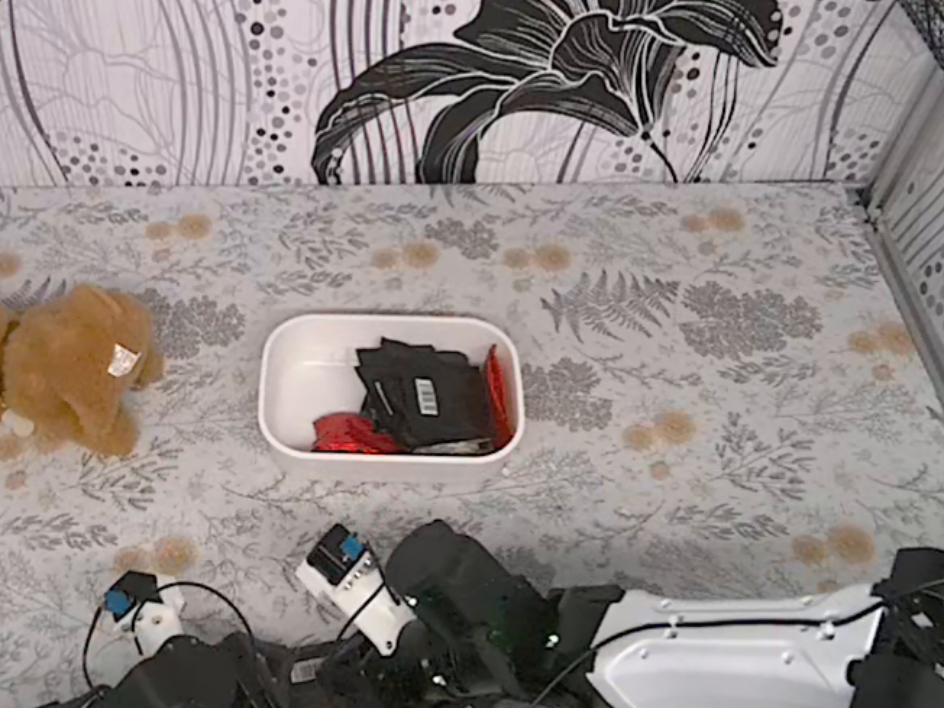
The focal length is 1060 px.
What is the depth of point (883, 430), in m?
1.036
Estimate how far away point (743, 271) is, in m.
1.160
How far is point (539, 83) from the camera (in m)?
1.164
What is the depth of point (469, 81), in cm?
116.9
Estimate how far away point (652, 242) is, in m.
1.192
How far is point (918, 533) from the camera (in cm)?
96.3
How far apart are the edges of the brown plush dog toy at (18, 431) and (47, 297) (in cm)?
13.3
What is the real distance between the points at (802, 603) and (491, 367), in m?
0.498
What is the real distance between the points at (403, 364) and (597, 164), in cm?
39.6
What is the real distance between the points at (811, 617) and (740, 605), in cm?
4.8
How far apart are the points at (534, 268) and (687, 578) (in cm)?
37.6
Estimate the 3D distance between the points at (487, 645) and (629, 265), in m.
0.611
